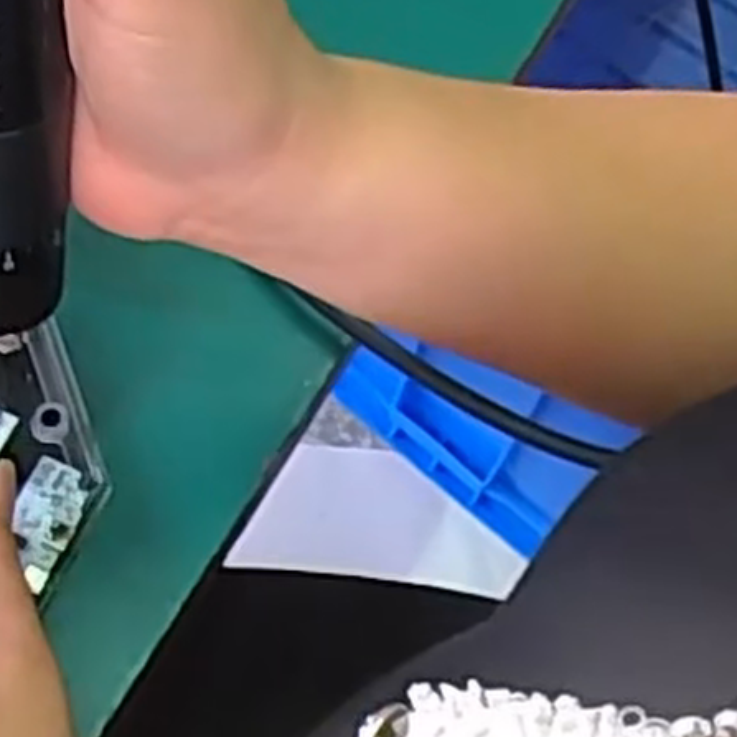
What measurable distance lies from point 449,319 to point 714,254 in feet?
0.224

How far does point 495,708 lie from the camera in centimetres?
22.9

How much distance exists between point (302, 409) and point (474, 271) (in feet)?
0.372

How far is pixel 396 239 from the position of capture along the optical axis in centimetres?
29.4

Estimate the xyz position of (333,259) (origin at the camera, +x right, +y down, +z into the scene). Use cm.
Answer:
(-0.8, -2.5, 29.6)

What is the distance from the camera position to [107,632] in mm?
358

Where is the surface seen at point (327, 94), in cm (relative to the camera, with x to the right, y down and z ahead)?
(-0.9, -5.8, 27.0)

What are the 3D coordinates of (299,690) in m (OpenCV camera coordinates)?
(-0.036, 0.160, 0.648)

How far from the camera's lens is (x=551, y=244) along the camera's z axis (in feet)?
1.014

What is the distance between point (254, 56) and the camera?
0.818ft

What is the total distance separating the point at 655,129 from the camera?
325 mm

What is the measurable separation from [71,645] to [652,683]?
0.192m

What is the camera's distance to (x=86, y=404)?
1.248 ft

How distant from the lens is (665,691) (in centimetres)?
21.1

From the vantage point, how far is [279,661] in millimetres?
658
